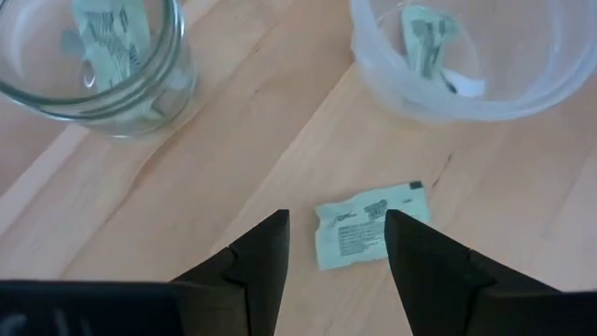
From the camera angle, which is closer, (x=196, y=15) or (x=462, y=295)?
(x=462, y=295)

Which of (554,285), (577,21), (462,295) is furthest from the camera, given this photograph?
(554,285)

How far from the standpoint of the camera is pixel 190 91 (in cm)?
14.7

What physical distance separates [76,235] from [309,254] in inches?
4.14

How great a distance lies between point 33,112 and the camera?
14.1 cm

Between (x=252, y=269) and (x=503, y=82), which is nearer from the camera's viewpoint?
(x=252, y=269)

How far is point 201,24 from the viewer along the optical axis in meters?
0.156

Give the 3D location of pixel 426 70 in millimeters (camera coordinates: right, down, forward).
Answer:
(69, -56, 164)

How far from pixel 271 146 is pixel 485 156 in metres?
0.113

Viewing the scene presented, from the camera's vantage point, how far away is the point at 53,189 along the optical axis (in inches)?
5.34

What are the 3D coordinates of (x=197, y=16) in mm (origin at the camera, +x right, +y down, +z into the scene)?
(-54, -81, 157)

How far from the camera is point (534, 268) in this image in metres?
0.152

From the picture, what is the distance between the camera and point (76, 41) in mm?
147

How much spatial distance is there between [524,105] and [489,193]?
0.183ft

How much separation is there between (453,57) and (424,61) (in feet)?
0.061

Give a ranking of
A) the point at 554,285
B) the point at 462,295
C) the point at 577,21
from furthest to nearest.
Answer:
the point at 554,285, the point at 577,21, the point at 462,295

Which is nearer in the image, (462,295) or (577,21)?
(462,295)

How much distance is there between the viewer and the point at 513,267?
151 mm

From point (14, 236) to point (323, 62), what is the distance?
165mm

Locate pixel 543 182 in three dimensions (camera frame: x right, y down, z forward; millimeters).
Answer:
(131, 6, 161)

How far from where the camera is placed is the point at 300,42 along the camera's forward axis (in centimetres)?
16.0

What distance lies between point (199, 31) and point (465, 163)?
0.509 ft

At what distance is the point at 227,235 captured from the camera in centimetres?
14.0
